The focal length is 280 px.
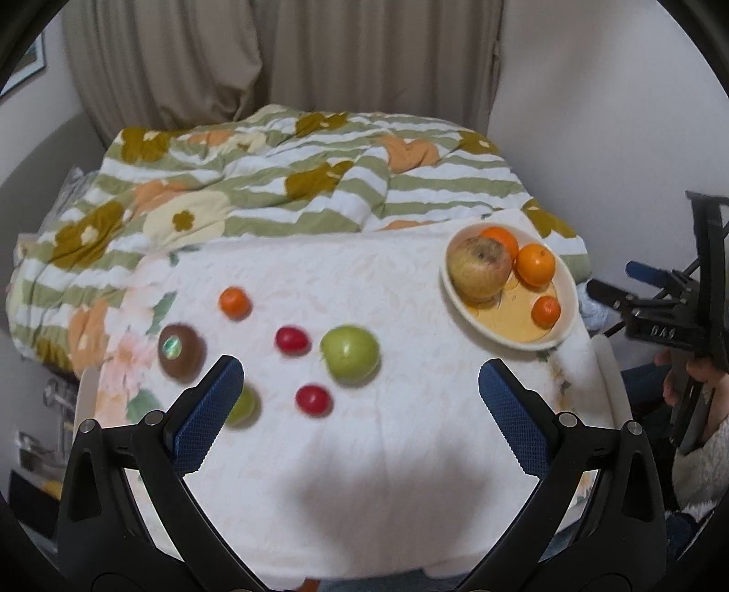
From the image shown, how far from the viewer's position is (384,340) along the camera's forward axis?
11.61 inches

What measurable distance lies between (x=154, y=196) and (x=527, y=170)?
1392 mm

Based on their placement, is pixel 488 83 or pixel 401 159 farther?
pixel 488 83

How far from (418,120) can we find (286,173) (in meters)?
0.729

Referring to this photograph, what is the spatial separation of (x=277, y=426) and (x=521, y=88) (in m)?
1.347

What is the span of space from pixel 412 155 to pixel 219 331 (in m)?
0.797

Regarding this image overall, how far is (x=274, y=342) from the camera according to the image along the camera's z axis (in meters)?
0.271

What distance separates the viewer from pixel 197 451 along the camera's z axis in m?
0.064

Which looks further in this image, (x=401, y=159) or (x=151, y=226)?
(x=401, y=159)

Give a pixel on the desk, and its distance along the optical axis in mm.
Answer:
(365, 478), 206 mm

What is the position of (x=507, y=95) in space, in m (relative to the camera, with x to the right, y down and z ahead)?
(0.657, -0.831, 0.953)

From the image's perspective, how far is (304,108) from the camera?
1.211 meters

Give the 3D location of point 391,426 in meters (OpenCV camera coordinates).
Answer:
(0.027, 0.140, 0.239)

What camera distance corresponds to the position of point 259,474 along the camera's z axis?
20.2cm

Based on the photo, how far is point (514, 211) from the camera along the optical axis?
428mm

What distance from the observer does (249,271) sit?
0.346m

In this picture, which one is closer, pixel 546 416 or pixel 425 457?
pixel 546 416

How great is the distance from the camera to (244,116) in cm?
109.7
